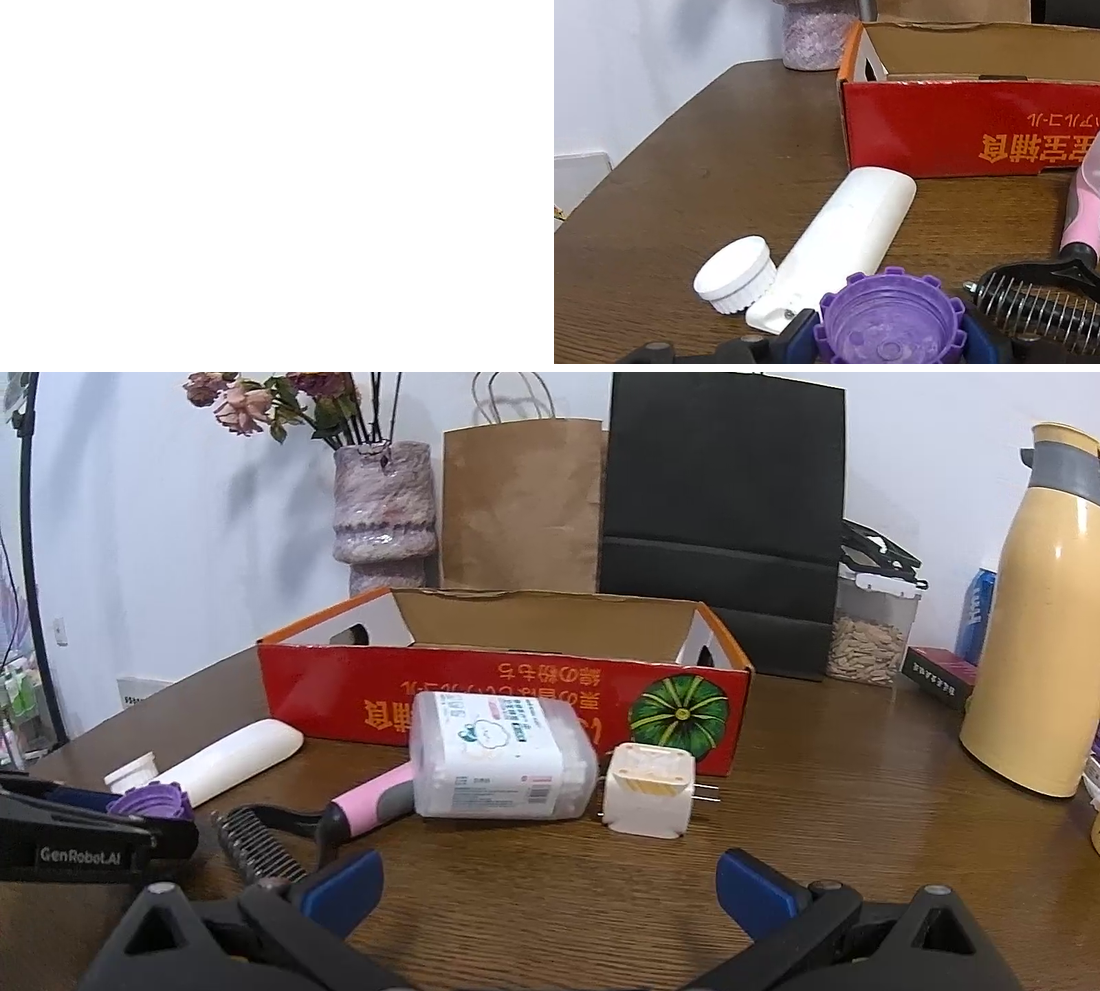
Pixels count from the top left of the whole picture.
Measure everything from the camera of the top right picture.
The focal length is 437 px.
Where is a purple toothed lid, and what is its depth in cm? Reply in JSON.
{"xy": [889, 341], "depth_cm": 14.7}
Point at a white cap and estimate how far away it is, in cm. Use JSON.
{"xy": [735, 273], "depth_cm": 19.0}
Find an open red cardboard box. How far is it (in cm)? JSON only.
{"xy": [1041, 138], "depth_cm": 27.9}
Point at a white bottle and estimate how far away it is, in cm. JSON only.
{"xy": [845, 245], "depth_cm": 21.5}
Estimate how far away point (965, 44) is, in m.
0.460
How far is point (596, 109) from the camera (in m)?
0.700
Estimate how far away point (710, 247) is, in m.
0.246
